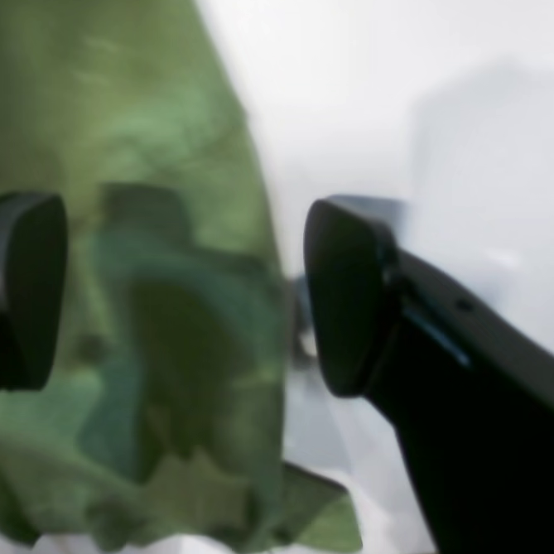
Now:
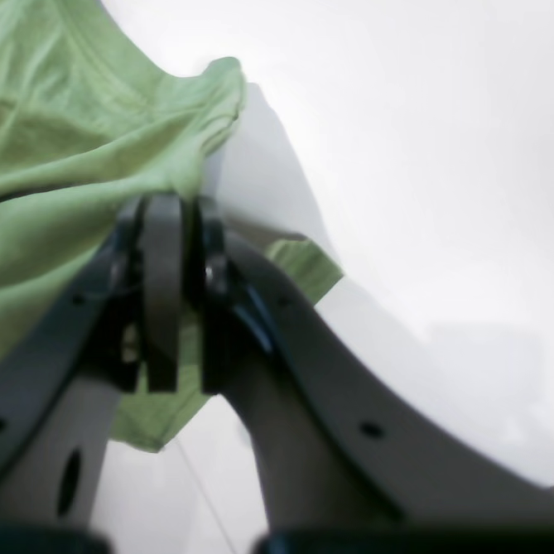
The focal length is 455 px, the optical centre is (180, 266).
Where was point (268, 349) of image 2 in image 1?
on the gripper
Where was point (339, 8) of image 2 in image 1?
out of view
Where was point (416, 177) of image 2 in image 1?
out of view
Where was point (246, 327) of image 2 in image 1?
on the gripper
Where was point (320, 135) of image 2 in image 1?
out of view
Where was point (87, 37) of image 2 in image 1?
out of view
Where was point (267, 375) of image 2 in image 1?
on the gripper
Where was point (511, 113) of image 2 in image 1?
out of view
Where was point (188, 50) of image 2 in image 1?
out of view
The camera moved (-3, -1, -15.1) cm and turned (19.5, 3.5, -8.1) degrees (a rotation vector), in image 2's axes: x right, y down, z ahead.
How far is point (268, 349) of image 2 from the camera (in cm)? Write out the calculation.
In image 1: it moves with the camera, so can't triangulate
Estimated depth ≈ 7.5 cm
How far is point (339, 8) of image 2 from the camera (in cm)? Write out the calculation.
In image 1: out of view, so can't triangulate
Estimated depth ≈ 24.6 cm
